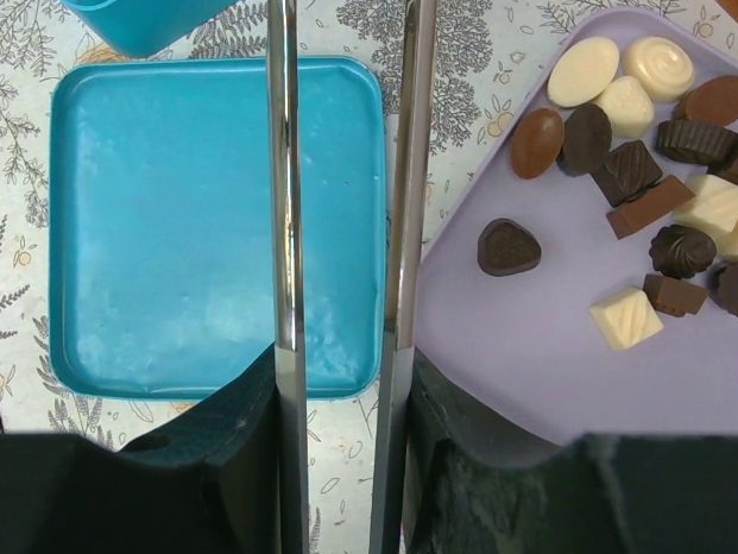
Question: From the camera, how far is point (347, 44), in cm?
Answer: about 28.9 centimeters

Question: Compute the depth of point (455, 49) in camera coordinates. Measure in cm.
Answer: about 28.8 centimeters

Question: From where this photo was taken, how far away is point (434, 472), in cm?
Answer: about 8.6 centimeters

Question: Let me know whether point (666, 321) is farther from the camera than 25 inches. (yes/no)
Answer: no

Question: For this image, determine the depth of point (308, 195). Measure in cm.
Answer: about 28.4 centimeters

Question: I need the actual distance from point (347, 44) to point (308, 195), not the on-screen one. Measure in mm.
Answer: about 88 millimeters

